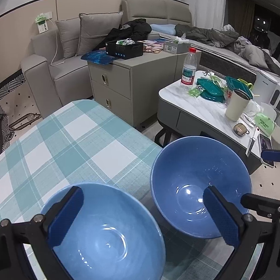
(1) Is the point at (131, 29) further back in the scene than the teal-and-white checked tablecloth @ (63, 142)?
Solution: Yes
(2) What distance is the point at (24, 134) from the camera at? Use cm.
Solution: 35.4 centimetres
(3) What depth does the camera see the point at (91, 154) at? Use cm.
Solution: 31.4 centimetres
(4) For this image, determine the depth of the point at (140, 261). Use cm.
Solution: 14.1 centimetres
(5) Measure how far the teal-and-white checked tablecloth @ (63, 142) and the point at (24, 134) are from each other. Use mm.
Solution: 180 millimetres
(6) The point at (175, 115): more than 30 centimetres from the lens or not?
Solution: Yes
